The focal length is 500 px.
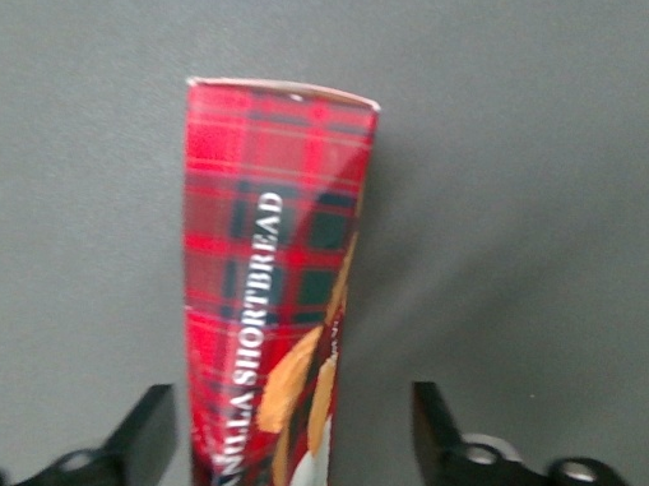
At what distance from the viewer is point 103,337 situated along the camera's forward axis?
0.219 meters

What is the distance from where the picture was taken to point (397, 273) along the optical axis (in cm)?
21.5

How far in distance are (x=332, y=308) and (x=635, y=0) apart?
0.186m

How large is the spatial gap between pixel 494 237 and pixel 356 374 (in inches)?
3.36

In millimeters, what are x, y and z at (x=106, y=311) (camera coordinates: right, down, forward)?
(-96, 30, 217)

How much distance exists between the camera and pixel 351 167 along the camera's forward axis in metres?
0.106

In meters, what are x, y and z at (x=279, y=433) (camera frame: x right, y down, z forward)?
(-0.011, 0.045, 0.118)

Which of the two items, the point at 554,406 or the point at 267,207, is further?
the point at 554,406

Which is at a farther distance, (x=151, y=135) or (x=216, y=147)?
(x=151, y=135)

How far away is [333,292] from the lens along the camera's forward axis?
11.5 cm

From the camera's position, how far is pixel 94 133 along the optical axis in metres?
0.206

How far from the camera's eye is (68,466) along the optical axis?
0.107m

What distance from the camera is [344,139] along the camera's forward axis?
0.105 m

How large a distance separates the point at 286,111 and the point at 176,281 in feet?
0.436

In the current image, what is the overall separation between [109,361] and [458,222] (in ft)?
0.544

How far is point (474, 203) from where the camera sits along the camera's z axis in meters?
0.211

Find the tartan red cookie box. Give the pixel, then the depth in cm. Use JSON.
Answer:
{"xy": [273, 308], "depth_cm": 10.4}

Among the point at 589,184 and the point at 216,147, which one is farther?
the point at 589,184
